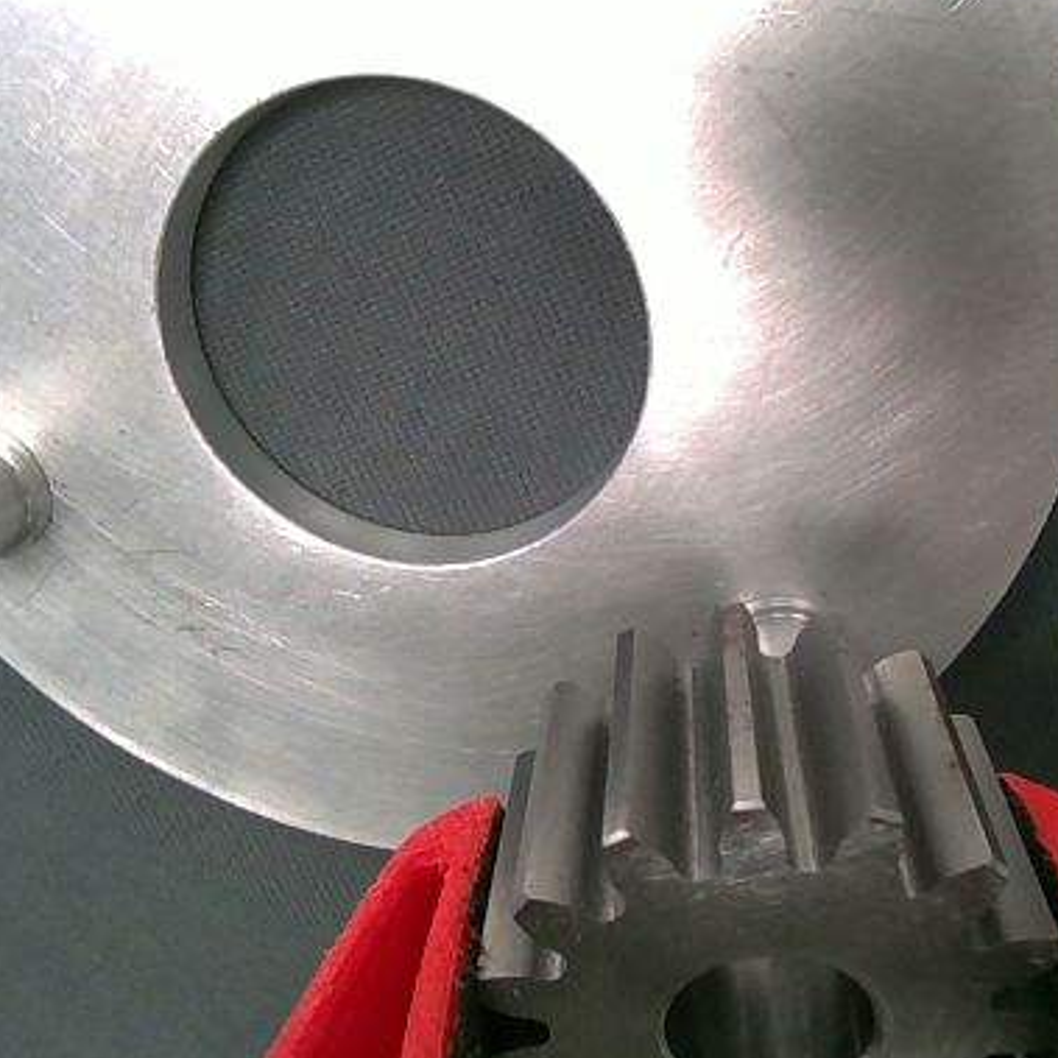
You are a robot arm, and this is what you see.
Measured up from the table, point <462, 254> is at 0.0 inches.
